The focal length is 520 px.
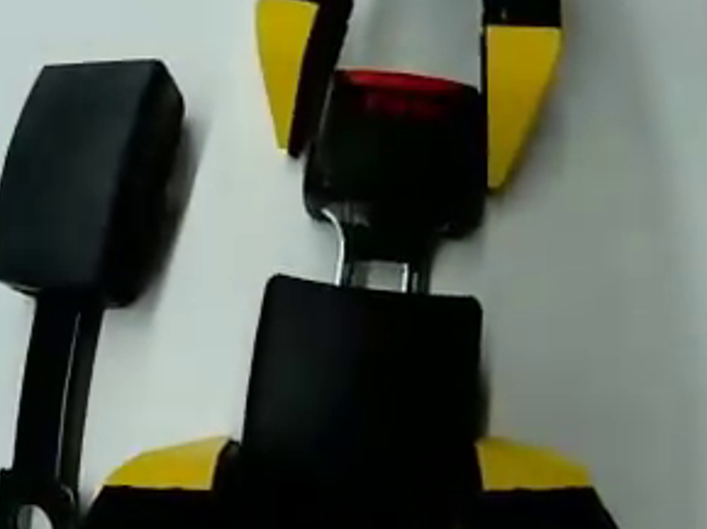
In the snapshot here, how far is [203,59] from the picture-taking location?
0.571 ft

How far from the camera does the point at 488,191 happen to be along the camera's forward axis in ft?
0.503

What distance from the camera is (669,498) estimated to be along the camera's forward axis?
0.386ft

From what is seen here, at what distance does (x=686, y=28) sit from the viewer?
0.185m

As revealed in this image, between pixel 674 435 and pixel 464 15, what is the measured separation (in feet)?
0.549

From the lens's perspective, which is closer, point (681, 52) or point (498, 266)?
point (498, 266)

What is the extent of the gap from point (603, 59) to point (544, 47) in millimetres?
78

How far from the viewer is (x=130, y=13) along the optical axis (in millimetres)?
186

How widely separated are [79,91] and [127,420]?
9.7 centimetres

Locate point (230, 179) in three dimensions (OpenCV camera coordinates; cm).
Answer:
(-3.8, -2.6, 15.5)

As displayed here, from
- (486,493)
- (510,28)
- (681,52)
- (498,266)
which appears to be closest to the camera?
(486,493)

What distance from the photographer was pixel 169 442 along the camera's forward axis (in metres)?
0.126

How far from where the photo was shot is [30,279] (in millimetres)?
123

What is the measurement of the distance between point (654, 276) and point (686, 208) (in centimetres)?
3.1

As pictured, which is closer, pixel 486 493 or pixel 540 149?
pixel 486 493

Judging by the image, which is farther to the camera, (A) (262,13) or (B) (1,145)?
(B) (1,145)

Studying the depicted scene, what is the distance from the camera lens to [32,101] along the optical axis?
132 millimetres

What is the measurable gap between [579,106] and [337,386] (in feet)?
0.432

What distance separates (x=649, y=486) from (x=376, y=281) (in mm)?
100

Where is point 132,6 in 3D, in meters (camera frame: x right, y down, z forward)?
(-0.096, -0.109, 0.187)

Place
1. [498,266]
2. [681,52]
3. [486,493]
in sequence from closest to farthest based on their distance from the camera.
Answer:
[486,493] < [498,266] < [681,52]

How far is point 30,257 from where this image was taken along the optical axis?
12.2 cm

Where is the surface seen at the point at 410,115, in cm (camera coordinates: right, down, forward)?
(1.6, -4.0, 13.5)
